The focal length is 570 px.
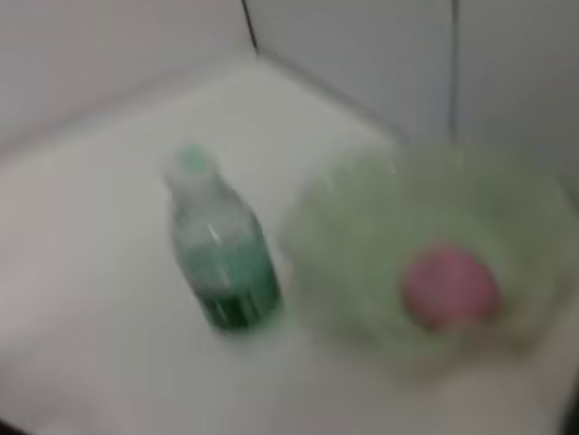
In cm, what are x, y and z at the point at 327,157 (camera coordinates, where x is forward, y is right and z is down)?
(64.1, 4.2, -6.7)

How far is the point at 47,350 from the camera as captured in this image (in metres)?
0.48

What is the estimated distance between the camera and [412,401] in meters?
0.39

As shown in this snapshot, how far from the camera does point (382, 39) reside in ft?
1.79

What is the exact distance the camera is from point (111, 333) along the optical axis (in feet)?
1.60

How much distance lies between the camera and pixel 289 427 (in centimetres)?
38.8

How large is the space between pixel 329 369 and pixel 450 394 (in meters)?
0.09

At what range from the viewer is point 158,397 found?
1.399 feet

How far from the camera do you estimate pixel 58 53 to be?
0.70 m

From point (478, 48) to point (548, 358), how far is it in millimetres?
236

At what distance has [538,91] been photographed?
41.2cm

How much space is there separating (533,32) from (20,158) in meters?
0.62

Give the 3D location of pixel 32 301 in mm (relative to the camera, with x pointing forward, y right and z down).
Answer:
(537, -238, 78)

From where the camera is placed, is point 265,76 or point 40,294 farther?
point 265,76

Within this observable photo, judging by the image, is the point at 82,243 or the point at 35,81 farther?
the point at 35,81

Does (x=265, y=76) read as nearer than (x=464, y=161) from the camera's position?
No

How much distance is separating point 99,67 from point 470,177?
19.30 inches

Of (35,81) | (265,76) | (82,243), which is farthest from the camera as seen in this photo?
(265,76)

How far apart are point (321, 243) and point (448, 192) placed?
0.12m

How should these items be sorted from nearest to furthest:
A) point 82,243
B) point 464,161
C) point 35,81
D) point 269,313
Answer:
point 269,313, point 464,161, point 82,243, point 35,81

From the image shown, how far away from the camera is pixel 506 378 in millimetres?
385

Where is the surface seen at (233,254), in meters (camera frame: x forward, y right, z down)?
(0.362, -0.035, 0.024)

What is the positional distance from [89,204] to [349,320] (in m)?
0.36
